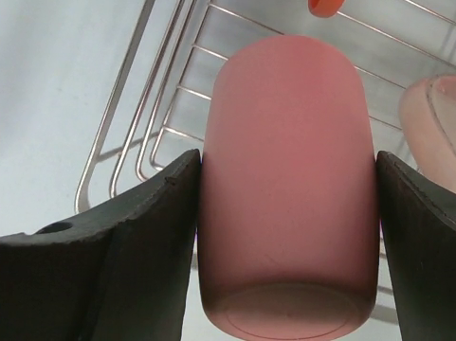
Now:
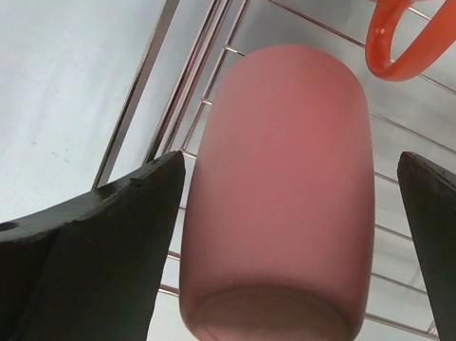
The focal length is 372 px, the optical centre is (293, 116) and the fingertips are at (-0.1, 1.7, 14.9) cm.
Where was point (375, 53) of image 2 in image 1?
[316, 0]
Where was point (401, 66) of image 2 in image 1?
[326, 4]
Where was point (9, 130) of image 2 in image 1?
[40, 80]
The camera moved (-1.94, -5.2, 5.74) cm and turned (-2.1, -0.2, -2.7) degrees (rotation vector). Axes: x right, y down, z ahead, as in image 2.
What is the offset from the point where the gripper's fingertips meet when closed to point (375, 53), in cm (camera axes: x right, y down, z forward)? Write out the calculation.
Same point in image 1: (316, 0)
Lens distortion: small
Without the rotation = (316, 0) rotated by (2.1, 0.2, 2.7) degrees = (323, -14)
Disparity in y = -14 − 53 = -67 px
Pixels from centre = -14 − 116 = -130 px
Depth = (focal length × move down − pixels from centre × move ahead) ÷ disparity = (372 × (-5.2) − (-130) × 5.74) ÷ (-67) = (-1934.4 − (-746.2)) ÷ (-67) = -1188.2 ÷ (-67) = 17.7 cm
Right of the camera = (x − centre x) × depth ÷ focal length = (375 − 293) × 17.7 ÷ 372 = 3.9 cm
Down from the camera = (y − centre y) × depth ÷ focal length = (53 − 116) × 17.7 ÷ 372 = -3.0 cm
Offset = (right, down, depth) − fingertips = (3.9, -3.0, 17.7) − (-0.1, 1.7, 14.9) = (4.0, -4.7, 2.8) cm
Between the fingers? no
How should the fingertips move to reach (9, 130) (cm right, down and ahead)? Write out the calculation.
Same point in image 1: (40, 80)
Lens distortion: small
Without the rotation = (40, 80) rotated by (2.1, 0.2, 2.7) degrees = (43, 54)
Disparity in y = 54 − 130 = -76 px
Pixels from centre = 54 − 116 = -62 px
Depth = (focal length × move down − pixels from centre × move ahead) ÷ disparity = (372 × (-5.2) − (-62) × 5.74) ÷ (-76) = (-1934.4 − (-355.88)) ÷ (-76) = -1578.52 ÷ (-76) = 20.8 cm
Right of the camera ≈ -16.2 cm
Down from the camera ≈ 0.8 cm
Offset = (right, down, depth) − fingertips = (-16.2, 0.8, 20.8) − (-0.1, 1.7, 14.9) = (-16.1, -0.9, 5.9) cm
Between the fingers? no
